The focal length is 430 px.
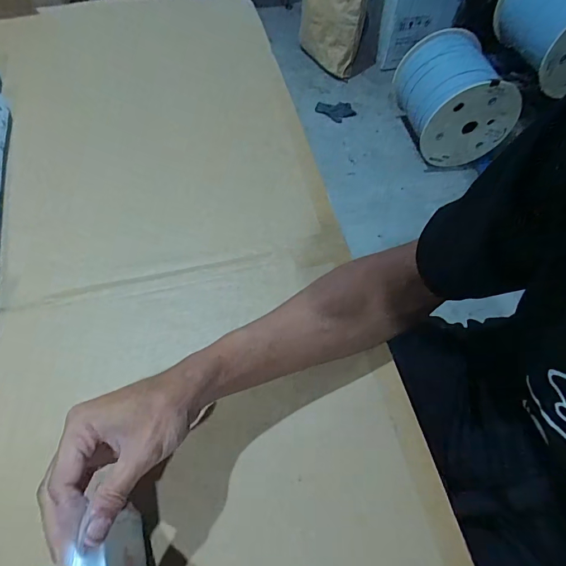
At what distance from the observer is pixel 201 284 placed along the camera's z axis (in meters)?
0.491

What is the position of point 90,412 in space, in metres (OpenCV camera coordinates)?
(-0.137, 0.092, 0.303)

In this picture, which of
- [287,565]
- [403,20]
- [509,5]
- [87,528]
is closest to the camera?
[87,528]

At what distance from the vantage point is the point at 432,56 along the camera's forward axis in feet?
4.782

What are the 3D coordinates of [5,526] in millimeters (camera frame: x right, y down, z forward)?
(-234, 205, 359)

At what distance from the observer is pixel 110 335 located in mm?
453

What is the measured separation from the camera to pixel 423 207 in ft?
4.874

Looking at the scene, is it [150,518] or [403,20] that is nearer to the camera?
[150,518]

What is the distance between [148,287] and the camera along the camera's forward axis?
1.589 ft

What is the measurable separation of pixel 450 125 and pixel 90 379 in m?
1.404

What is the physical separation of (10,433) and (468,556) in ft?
1.358

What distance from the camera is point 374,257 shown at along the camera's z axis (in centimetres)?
41.7

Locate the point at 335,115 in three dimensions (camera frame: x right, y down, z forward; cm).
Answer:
(21.1, -67.0, 170.3)

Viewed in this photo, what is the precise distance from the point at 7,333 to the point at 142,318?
0.134 metres

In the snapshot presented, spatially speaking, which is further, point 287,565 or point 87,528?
point 287,565

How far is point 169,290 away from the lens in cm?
48.6

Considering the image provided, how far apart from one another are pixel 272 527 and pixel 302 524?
1.02 inches

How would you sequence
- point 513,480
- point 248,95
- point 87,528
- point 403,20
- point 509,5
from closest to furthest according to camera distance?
point 87,528, point 513,480, point 248,95, point 509,5, point 403,20

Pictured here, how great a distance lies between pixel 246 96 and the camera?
66.9cm

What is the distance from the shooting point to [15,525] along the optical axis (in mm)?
359

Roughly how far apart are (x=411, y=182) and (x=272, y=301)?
49.32 inches

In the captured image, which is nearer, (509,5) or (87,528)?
(87,528)

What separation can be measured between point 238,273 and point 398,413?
9.03 inches
